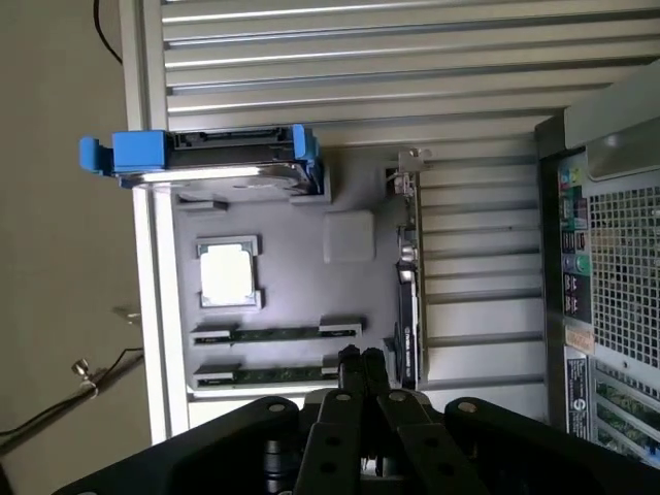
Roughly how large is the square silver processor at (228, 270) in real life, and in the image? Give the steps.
Actual size ≈ 6.3 cm
Endpoints: (227, 237), (231, 311)
Apparent size = √((231 - 227)² + (311 - 237)²) = 74 px
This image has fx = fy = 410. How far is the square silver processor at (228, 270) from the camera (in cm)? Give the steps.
Distance = focal length × actual size / apparent size = 410 × 6.3 / 74 = 34.9 cm
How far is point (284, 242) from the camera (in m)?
0.357
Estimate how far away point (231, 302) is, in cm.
34.9
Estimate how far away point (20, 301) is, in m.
1.241
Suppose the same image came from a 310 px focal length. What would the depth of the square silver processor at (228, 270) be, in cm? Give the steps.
Distance = focal length × actual size / apparent size = 310 × 6.3 / 74 = 26.4 cm
